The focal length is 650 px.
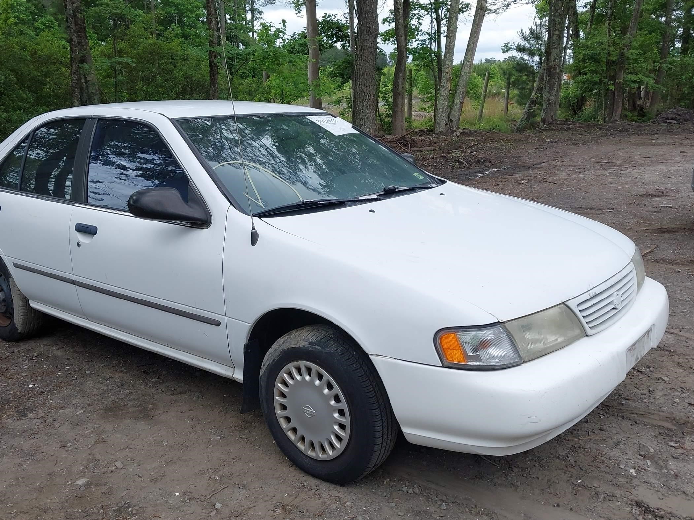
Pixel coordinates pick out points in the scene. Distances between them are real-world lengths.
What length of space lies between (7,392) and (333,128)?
2628 mm

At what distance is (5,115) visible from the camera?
15837mm

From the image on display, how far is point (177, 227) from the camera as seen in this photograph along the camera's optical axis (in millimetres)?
3253

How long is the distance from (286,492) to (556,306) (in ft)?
4.62

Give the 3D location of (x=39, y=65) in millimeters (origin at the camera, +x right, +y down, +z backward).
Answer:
(-8221, -5188, -16997)

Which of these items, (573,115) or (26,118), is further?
(573,115)

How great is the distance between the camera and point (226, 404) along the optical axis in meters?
3.71

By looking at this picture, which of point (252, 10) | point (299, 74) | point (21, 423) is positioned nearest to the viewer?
point (21, 423)

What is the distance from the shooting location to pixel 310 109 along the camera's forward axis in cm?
440

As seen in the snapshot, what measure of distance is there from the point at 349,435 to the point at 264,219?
3.47 feet

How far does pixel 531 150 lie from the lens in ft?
52.3

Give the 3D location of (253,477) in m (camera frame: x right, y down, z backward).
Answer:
(-0.43, 1.00, -2.99)

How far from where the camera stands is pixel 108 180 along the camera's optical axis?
3.75 metres

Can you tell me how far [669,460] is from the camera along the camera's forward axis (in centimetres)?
304

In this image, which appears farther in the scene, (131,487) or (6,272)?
(6,272)

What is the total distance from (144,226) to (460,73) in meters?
17.9

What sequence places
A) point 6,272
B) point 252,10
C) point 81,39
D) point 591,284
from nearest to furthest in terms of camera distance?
point 591,284 → point 6,272 → point 81,39 → point 252,10

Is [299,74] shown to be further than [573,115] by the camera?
No

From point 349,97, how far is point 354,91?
1553 centimetres

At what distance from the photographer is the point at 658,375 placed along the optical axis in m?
3.86

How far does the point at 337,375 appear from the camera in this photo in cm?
269

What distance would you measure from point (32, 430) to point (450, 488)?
225cm

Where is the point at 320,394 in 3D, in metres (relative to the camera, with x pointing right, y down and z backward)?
(-0.12, 0.58, -2.81)
